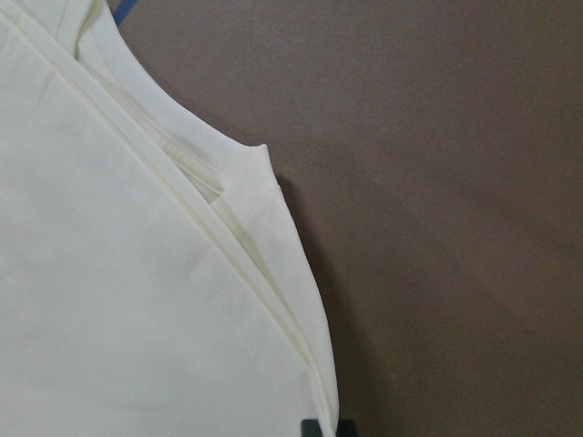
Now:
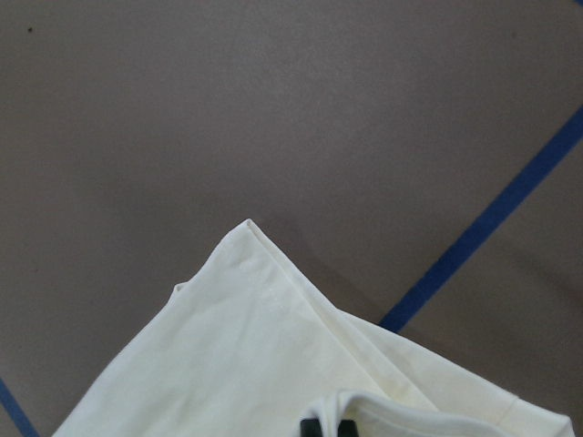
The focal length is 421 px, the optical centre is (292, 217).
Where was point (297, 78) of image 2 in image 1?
out of view
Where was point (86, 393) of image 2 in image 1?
out of view
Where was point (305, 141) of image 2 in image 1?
out of view
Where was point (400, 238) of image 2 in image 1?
out of view
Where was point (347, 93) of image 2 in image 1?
out of view
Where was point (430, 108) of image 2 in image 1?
out of view
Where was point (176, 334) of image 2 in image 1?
out of view
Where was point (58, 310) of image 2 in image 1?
out of view
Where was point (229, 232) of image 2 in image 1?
out of view
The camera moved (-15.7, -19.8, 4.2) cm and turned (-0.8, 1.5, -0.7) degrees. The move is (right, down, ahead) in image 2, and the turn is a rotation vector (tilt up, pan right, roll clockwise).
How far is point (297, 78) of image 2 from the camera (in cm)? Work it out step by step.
In image 1: out of view, so can't triangulate
Depth by eye ~ 24.6 cm
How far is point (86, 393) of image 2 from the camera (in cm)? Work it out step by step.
In image 1: out of view, so can't triangulate
Depth by eye ~ 25.5 cm
